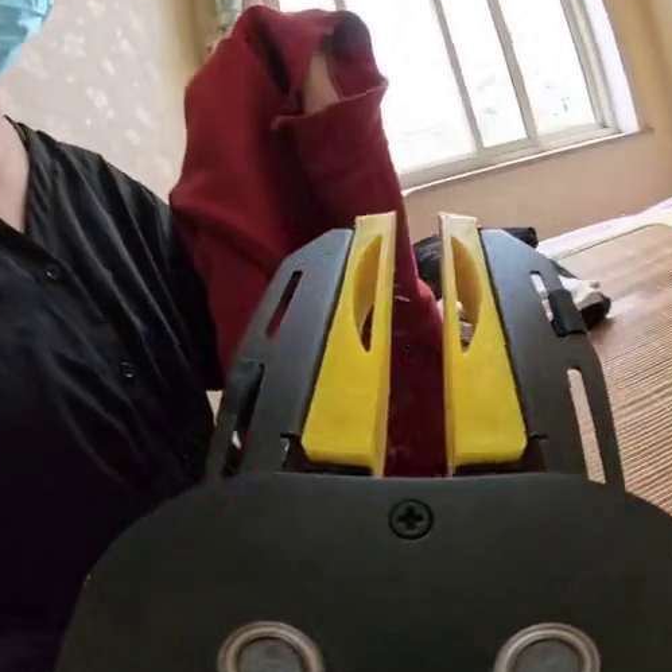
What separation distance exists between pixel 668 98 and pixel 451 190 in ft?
5.034

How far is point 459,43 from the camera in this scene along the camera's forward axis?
1619mm

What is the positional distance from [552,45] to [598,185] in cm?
95.0

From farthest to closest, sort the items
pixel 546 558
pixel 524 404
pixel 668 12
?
pixel 668 12
pixel 524 404
pixel 546 558

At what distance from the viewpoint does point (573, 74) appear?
1587mm

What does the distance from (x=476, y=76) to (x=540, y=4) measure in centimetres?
71.0

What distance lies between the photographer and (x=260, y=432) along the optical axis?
73 millimetres

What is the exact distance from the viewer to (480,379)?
0.073 m

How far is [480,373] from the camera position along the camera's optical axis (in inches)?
2.88

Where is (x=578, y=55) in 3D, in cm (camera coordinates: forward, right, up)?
(152.0, 146.6, 164.8)

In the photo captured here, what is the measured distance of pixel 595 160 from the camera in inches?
62.70

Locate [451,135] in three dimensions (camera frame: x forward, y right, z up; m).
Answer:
(1.830, 0.640, 1.113)

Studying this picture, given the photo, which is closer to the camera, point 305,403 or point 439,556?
point 439,556

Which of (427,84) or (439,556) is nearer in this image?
(439,556)

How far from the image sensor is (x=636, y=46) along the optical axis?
1.253 m

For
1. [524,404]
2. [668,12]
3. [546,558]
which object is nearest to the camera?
[546,558]

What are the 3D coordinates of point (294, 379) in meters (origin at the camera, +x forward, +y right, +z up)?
(0.079, -0.009, -0.009)

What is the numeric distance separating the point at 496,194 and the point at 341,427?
6.761 ft

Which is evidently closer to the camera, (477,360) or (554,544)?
(554,544)

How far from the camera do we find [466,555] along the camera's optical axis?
48mm

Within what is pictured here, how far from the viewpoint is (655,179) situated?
5.044 feet

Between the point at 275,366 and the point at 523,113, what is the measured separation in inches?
91.73

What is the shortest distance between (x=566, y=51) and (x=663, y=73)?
0.648 m
